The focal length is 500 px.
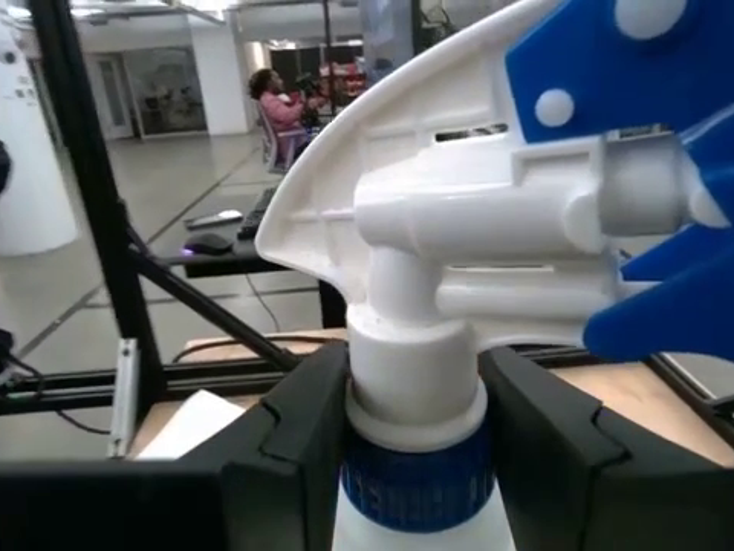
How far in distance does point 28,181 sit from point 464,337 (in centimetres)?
467.9

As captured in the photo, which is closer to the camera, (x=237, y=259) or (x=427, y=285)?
(x=427, y=285)

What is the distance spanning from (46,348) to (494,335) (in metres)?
3.102

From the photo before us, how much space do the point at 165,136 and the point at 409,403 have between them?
570.8 centimetres

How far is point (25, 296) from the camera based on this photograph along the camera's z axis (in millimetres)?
3370

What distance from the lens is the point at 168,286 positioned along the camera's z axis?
2.212 ft

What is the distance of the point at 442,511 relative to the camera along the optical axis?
8.7 cm

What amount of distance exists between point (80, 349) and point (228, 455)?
9.723 ft

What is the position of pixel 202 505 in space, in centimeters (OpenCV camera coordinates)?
(-1.2, 1.6, 3.5)

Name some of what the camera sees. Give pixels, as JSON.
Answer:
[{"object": "spray bottle", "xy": [493, 291]}]

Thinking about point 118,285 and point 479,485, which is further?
point 118,285

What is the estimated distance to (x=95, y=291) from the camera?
3368 mm

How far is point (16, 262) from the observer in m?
4.070

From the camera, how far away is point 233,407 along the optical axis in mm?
662

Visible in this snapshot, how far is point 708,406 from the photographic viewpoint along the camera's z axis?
1.988ft

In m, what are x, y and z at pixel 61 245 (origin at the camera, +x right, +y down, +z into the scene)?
(-2.569, -0.251, 4.180)

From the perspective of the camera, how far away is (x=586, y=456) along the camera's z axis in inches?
2.41

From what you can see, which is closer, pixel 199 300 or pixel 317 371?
pixel 317 371
